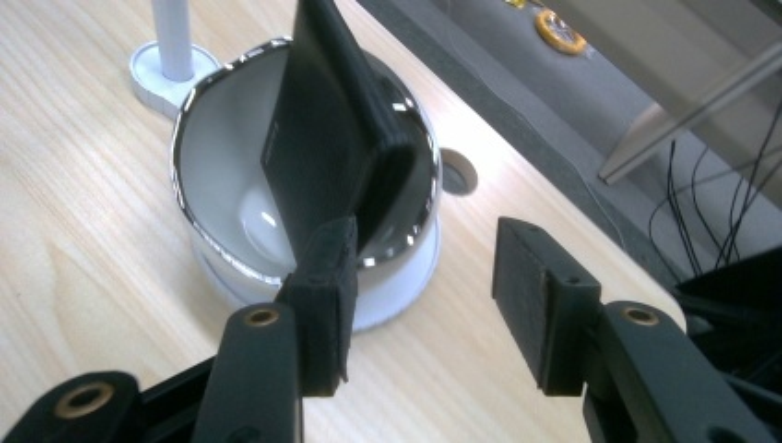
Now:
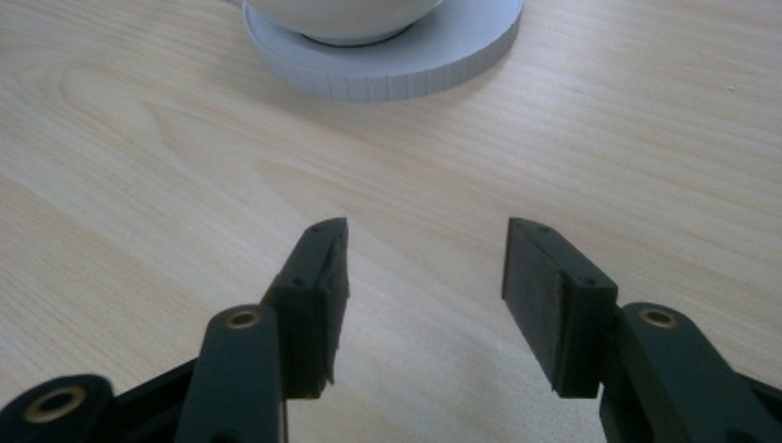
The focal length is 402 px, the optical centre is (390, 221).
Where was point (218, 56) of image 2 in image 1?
[148, 203]
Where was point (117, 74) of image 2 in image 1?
[29, 186]
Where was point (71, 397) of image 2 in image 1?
on the gripper
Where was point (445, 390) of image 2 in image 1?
out of view
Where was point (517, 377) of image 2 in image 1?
out of view
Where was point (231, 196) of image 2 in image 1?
hidden
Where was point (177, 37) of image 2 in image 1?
[113, 159]
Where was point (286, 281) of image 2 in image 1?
on the gripper
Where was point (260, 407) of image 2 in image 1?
on the gripper
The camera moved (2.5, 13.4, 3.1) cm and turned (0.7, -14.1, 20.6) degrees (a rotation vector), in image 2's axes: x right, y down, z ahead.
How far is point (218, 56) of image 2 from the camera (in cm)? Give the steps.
In image 1: (148, 203)
Lens distortion: small
With the camera's turn undone = (148, 203) rotated by (-0.7, 14.1, -20.6) degrees = (274, 270)
Parallax in y = 270 - 56 = 214 px
Pixels from centre = 270 - 221 = 49 px
Depth = (focal length * move down - pixels from centre * move ahead) / parallax = (402 * 13.4 - 49 * 3.1) / 214 = (5386.8 - 151.9) / 214 = 5234.9 / 214 = 24.5 cm
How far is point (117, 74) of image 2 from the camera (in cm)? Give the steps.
In image 1: (29, 186)
Lens distortion: small
With the camera's turn undone = (29, 186) rotated by (-0.7, 14.1, -20.6) degrees = (186, 289)
Parallax in y = 289 - 74 = 215 px
Pixels from centre = 289 - 221 = 68 px
Depth = (focal length * move down - pixels from centre * move ahead) / parallax = (402 * 13.4 - 68 * 3.1) / 215 = (5386.8 - 210.8) / 215 = 5176 / 215 = 24.1 cm
